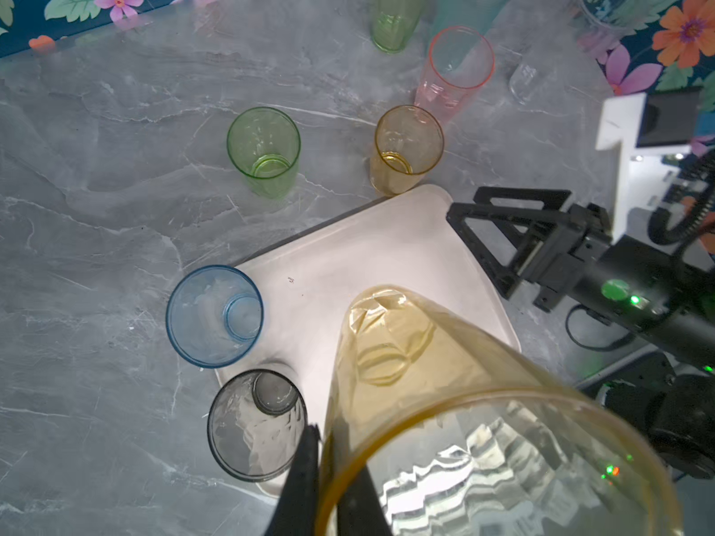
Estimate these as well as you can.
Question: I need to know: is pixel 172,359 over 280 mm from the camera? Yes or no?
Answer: yes

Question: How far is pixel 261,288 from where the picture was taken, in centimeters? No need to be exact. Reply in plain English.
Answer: The camera is separated from pixel 261,288 by 40 cm.

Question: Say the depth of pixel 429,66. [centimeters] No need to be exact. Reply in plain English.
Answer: Pixel 429,66 is at a depth of 38 cm.

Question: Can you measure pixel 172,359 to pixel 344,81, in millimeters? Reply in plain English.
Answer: The direct distance between pixel 172,359 and pixel 344,81 works out to 448 mm.

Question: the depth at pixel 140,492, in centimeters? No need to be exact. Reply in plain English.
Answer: The camera is separated from pixel 140,492 by 34 cm.

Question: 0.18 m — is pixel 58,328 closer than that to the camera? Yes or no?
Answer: no

